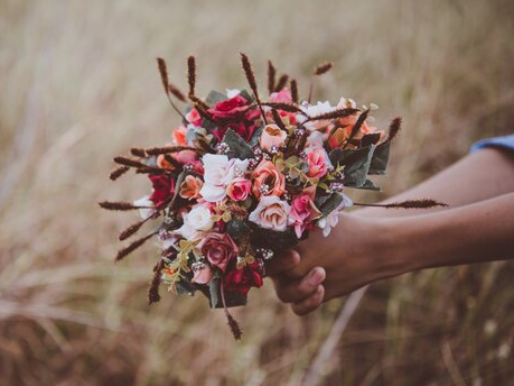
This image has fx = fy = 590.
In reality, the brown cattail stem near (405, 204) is 0.6 centimeters wide.
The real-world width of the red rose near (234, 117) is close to 4.0 centimeters.
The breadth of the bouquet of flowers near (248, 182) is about 25.8 centimeters.
